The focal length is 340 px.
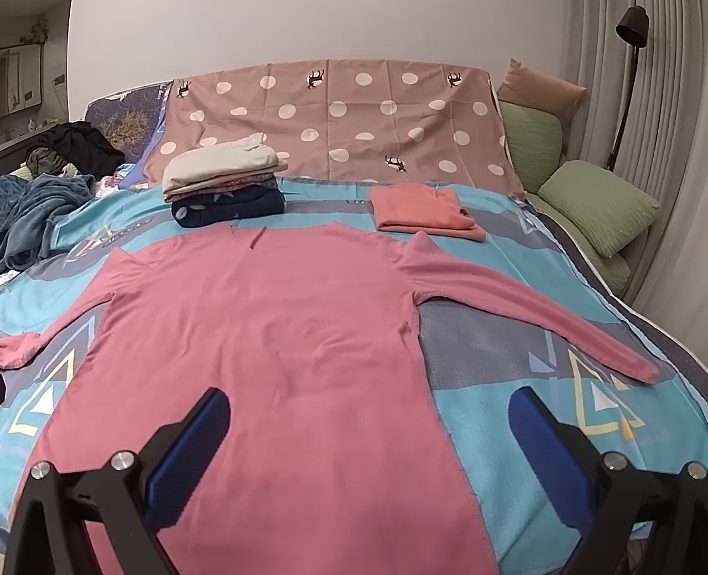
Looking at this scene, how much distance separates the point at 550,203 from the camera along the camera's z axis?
1.211m

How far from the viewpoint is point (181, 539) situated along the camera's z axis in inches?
6.59

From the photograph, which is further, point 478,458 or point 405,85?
point 405,85

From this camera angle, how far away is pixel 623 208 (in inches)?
33.56

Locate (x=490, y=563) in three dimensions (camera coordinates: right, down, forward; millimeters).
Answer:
(96, 198, 170)

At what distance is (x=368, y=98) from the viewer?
1.238m

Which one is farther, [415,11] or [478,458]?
[415,11]

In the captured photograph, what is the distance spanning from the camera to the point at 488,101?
1.243m

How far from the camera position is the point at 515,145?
50.01 inches

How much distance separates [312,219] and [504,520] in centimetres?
55.3

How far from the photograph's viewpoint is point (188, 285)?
41.1 centimetres

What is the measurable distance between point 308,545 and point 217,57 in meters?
1.725

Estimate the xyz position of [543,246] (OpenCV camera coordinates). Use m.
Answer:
(0.438, -0.096, 0.700)

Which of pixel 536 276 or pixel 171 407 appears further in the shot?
pixel 536 276

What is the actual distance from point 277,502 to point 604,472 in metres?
0.215

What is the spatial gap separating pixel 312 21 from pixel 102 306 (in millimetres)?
1464

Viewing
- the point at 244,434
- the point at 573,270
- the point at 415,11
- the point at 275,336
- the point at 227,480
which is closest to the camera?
the point at 227,480

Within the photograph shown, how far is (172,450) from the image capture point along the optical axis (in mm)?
74

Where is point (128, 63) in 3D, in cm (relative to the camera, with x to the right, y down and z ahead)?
(-116.8, -114.2, 116.8)

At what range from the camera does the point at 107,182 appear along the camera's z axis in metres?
1.008

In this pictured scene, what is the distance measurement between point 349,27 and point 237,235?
1269 millimetres

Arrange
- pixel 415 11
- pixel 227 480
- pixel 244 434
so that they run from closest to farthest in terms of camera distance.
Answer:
pixel 227 480
pixel 244 434
pixel 415 11

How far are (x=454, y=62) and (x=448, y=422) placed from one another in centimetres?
159.8
